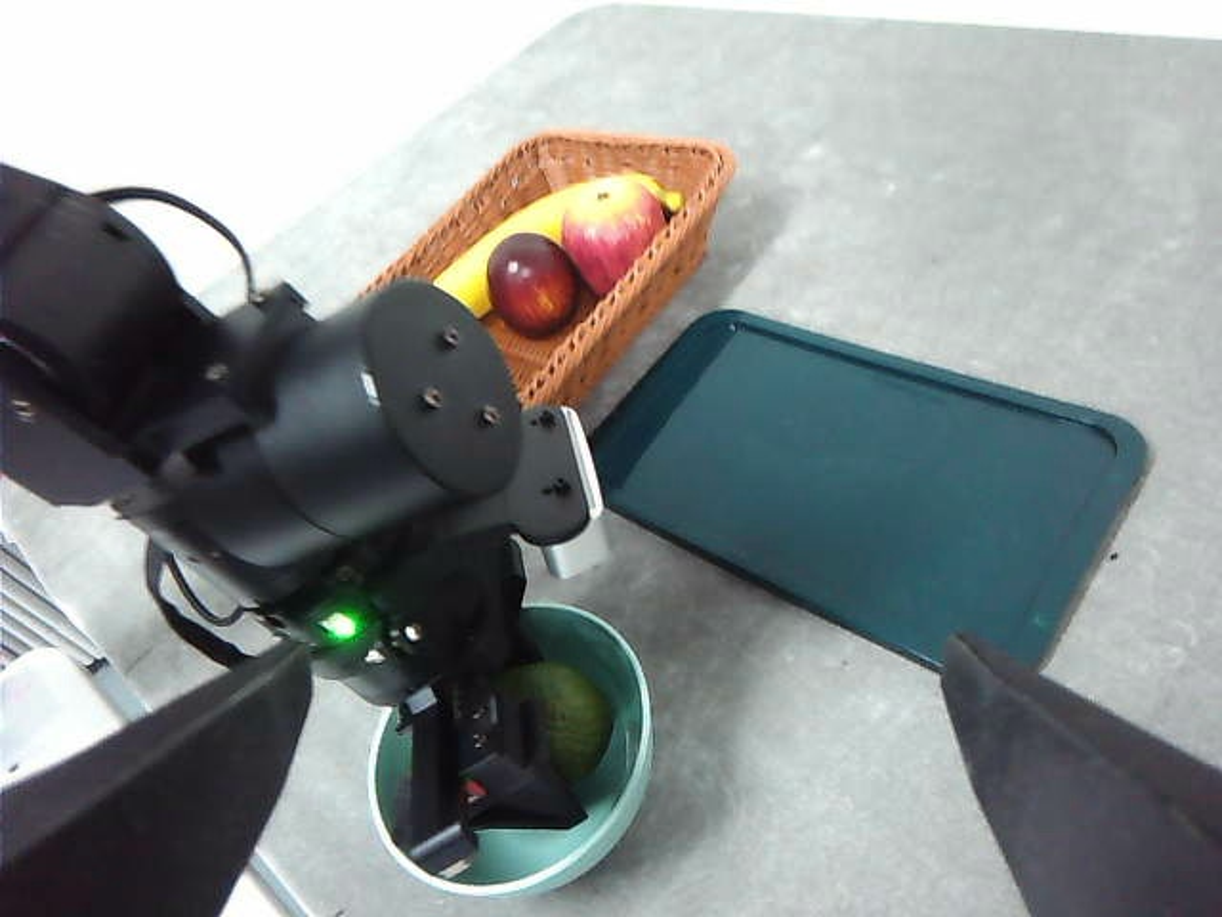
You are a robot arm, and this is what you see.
Q1. Given that the dark teal tray seen at (913, 501) won't move, must the teal bowl seen at (516, 860) go left or right to reach it?
A1. right

Q2. To bring the dark teal tray seen at (913, 501) to the wicker basket seen at (558, 367), is the motion to the right or to the left in the image?
A2. left

Q3. On screen, relative to the teal bowl seen at (516, 860), is the wicker basket seen at (558, 367) up or down?
A3. up

Q4. In the image, is the dark teal tray seen at (913, 501) up or down from the teal bowl seen at (516, 860)?
A4. up

